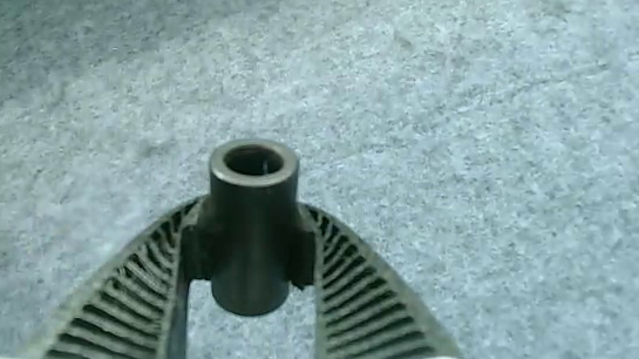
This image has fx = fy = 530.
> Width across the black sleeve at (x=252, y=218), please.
~2.3 centimetres
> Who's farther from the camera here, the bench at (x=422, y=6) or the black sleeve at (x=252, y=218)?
the bench
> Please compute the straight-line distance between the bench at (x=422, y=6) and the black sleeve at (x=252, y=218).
~20.4 centimetres
